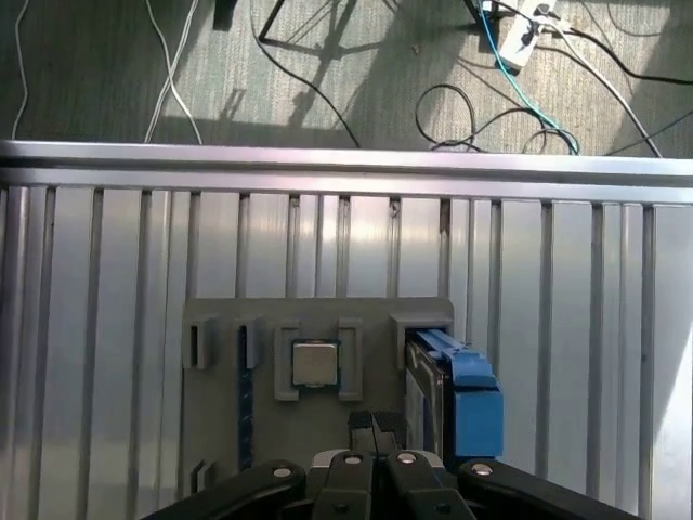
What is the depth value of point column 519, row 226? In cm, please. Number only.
33.7
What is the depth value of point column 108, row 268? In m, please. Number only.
0.343
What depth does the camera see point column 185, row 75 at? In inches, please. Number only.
47.5
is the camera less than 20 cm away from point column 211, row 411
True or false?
false
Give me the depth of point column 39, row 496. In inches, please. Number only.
13.3
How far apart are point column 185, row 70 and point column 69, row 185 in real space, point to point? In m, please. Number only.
1.013
